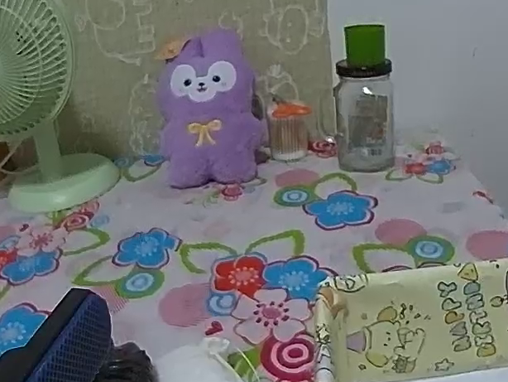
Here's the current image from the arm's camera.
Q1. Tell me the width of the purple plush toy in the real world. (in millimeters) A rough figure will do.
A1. Maybe 124 millimetres.

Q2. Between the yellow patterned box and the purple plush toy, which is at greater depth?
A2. Looks like the purple plush toy.

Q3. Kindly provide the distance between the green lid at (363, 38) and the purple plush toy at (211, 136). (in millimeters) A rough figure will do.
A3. About 229 millimetres.

